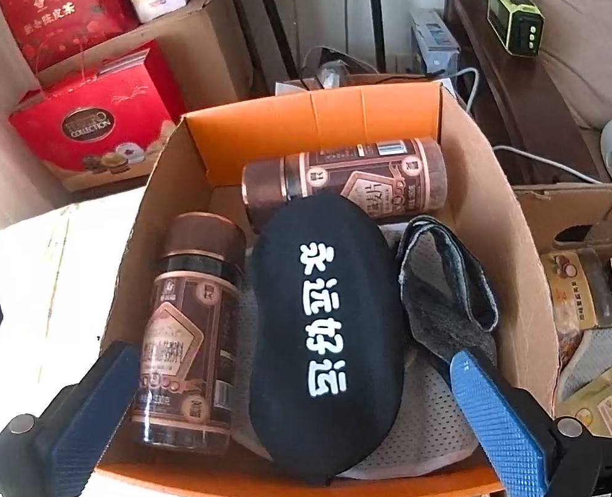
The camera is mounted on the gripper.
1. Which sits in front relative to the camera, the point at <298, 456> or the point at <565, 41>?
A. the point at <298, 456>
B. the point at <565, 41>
A. the point at <298, 456>
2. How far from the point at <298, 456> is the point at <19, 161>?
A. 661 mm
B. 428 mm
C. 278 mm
A. 661 mm
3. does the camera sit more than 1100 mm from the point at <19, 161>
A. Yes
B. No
B. No
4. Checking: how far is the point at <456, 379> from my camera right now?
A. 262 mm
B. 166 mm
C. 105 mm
C. 105 mm
